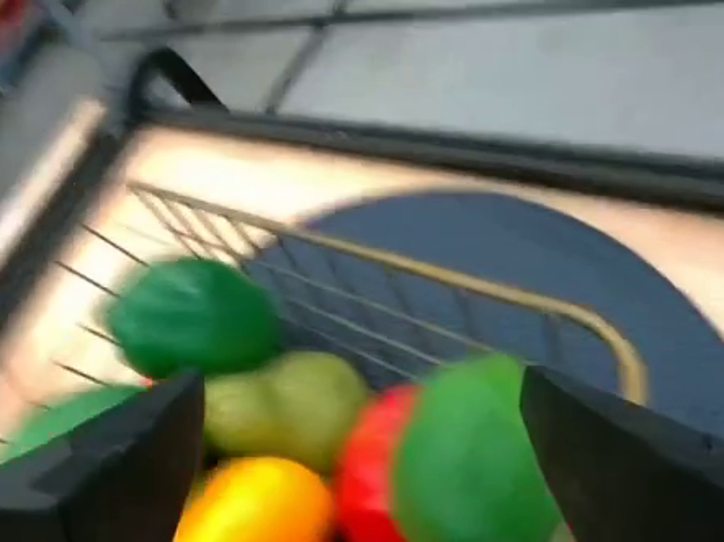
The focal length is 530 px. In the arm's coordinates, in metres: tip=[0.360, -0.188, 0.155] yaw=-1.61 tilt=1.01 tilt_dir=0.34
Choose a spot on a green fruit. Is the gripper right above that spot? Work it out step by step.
Green fruit: pixel (481, 470)
Going straight down, the gripper lands at: (447, 449)
Gap right in the picture ~ 0.008 m
Gap up in the picture ~ -0.007 m
Picture right, in the arm's axes = (cos(yaw), sin(yaw)) = (cos(-1.61), sin(-1.61)) = (-0.039, -0.999)
Picture up, in the arm's axes = (-sin(yaw), cos(yaw)) = (0.999, -0.039)
Move = gap right * picture right + gap up * picture up = 0.008 * (-0.039, -0.999) + (-0.007) * (0.999, -0.039) = (-0.007, -0.008) m
Target = tip + move = (0.360, -0.188) + (-0.007, -0.008) = (0.353, -0.196) m
Length of the move = sqrt((-0.007)**2 + (-0.008)**2) = 0.011 m
Lined up (within 0.02 m)? 0.011 < 0.02, so yes
